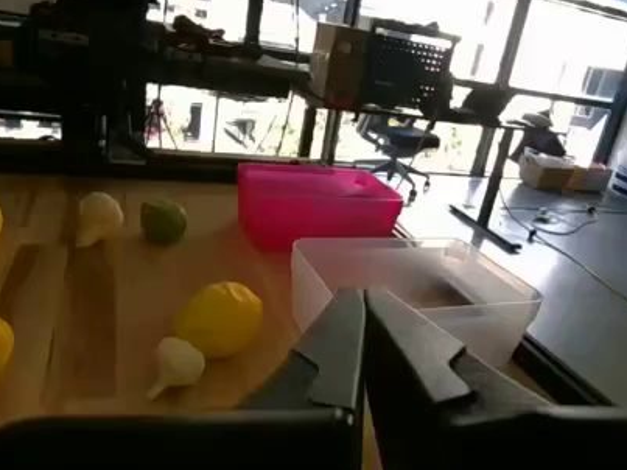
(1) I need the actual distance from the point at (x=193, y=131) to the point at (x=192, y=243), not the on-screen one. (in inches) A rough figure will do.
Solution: Straight line: 127 inches.
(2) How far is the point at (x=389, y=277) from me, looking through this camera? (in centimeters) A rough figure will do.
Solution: Estimated at 49 centimeters.
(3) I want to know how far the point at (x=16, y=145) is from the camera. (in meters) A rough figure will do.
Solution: I'd say 0.69 meters.
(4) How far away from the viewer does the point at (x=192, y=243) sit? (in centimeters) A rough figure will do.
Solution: It's about 56 centimeters away.
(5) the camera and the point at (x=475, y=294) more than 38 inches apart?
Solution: Nope
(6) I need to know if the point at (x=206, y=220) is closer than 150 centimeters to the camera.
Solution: Yep
